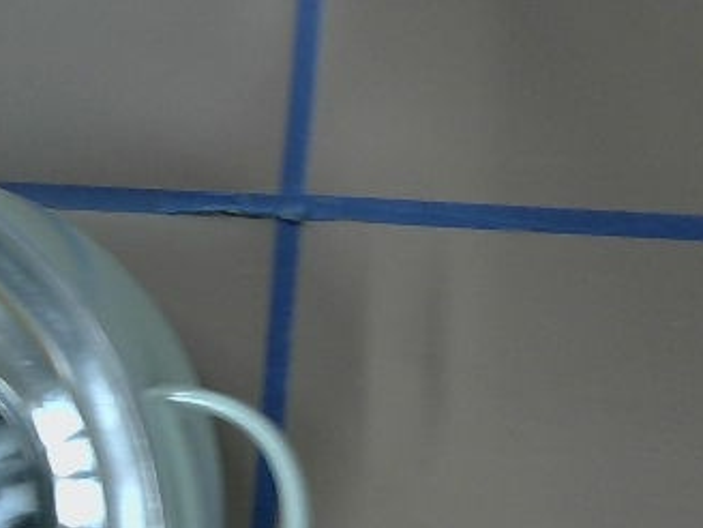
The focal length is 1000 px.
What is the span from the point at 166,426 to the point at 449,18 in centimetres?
21.5

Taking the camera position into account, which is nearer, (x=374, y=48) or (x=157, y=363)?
(x=157, y=363)

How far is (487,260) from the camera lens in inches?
15.44

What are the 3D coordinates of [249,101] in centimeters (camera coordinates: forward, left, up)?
(39.3, 4.0, 6.3)

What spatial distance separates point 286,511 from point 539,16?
23.1cm

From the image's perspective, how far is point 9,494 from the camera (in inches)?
13.32

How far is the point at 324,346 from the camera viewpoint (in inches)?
15.21

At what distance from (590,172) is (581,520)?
0.133 m

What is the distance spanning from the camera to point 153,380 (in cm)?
26.8

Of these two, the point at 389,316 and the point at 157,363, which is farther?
the point at 389,316

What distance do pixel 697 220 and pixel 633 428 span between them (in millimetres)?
83

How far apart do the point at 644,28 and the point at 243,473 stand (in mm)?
230

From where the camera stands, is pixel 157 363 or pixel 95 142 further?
pixel 95 142

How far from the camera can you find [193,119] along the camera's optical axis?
39.2 centimetres

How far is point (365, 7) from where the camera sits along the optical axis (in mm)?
398

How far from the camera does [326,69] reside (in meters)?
0.396

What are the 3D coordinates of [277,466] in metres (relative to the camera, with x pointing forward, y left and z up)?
(0.261, 0.019, -0.054)

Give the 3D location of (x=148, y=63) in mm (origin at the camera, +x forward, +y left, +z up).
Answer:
(393, 80, 79)

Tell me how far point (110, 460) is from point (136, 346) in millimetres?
35

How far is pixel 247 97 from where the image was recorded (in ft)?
1.290

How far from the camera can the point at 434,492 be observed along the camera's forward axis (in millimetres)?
384
